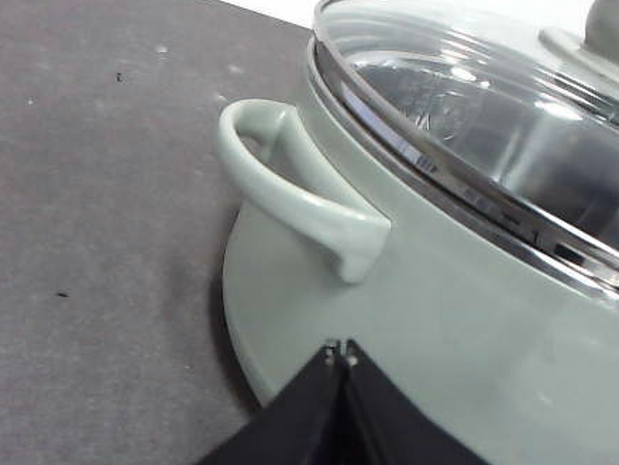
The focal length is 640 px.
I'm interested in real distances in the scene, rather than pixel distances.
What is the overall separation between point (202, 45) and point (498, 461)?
0.498 meters

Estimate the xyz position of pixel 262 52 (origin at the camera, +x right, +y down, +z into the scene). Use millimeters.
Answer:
(-45, -177, 633)

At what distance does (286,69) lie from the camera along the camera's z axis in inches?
24.24

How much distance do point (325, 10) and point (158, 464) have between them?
0.605 ft

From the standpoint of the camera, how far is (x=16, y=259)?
0.964 ft

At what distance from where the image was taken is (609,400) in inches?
6.61

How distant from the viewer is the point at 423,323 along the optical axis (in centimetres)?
18.2

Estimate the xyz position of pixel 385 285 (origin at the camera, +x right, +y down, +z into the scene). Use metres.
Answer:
(0.022, 0.016, 0.188)

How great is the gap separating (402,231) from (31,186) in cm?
23.5

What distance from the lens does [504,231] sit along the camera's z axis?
164mm

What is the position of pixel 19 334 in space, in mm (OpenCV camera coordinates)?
(-115, 41, 261)

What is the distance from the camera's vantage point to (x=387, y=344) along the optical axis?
7.56 inches

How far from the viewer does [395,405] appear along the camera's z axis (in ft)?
0.325

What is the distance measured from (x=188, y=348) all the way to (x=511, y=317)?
16.1cm

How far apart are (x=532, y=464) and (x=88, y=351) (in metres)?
0.176

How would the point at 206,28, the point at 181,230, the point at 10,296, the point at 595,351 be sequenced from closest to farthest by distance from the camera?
the point at 595,351 → the point at 10,296 → the point at 181,230 → the point at 206,28

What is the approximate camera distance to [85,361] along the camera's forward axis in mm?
262

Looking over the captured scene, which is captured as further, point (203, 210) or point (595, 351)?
point (203, 210)

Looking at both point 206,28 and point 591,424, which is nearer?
point 591,424

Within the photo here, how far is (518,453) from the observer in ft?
0.593

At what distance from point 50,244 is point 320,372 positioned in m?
0.234

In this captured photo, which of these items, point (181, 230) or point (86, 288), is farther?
point (181, 230)

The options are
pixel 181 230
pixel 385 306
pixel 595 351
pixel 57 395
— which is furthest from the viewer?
pixel 181 230
